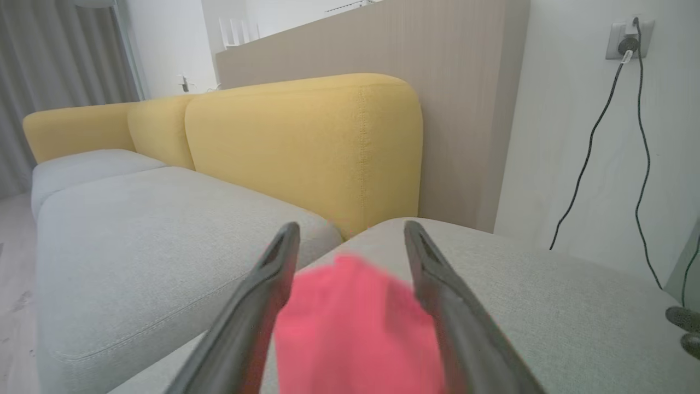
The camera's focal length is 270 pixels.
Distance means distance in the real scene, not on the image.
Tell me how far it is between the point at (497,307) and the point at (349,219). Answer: ~438 millimeters
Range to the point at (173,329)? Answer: ~411 millimeters
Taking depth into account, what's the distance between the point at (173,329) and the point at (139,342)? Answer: ~45 millimeters
